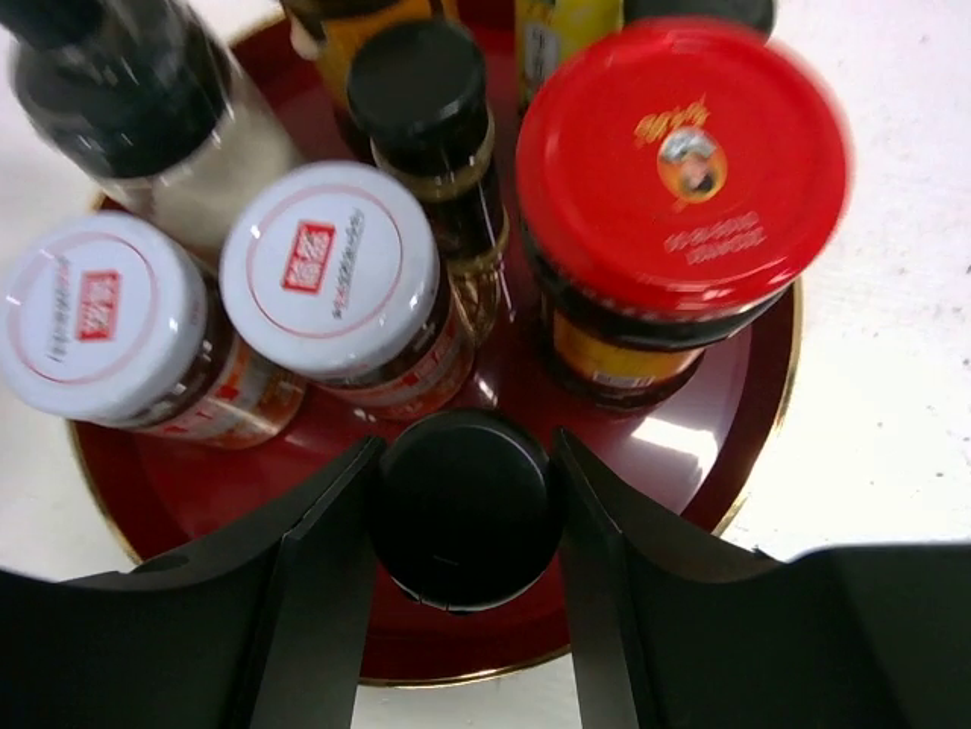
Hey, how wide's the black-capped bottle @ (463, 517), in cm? Maybe 3.7 cm.
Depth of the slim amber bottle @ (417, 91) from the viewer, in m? 0.163 m or so.
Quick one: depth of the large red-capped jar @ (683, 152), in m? It's roughly 0.117 m from the lens.
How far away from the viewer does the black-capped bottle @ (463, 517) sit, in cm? 11.3 cm, roughly.
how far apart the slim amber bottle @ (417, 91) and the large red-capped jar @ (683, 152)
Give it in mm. Around 81 mm, point to point.
